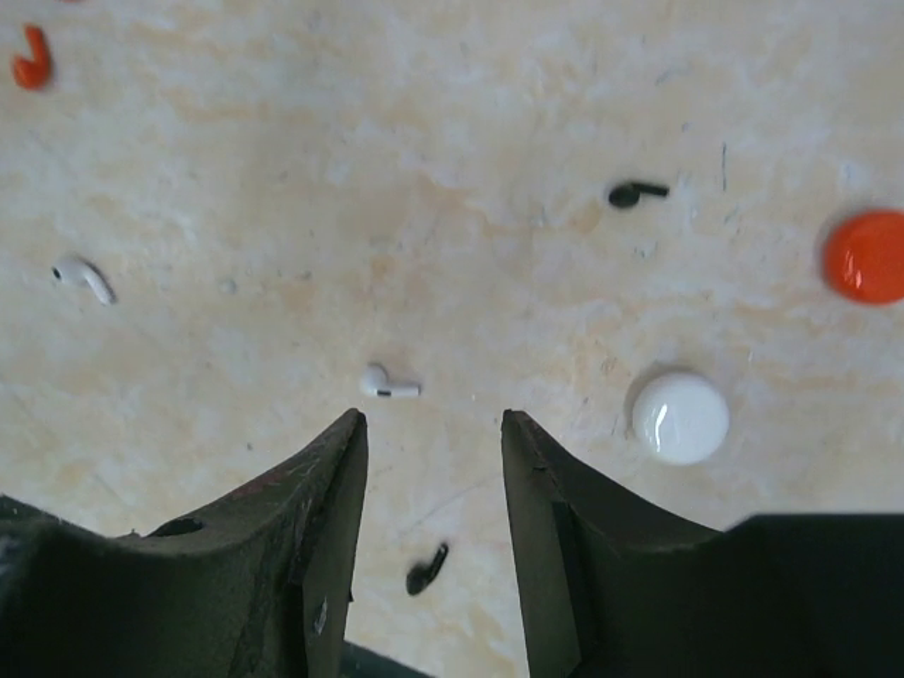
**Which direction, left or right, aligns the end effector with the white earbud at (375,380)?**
left

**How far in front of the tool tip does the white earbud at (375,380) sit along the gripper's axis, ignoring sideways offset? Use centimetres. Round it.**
10

